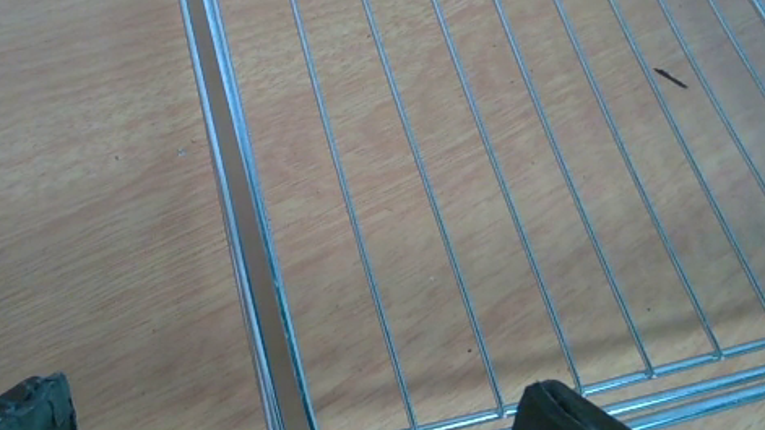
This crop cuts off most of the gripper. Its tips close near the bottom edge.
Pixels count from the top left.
Euclidean distance to the rack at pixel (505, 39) from fingertips: 25 centimeters.
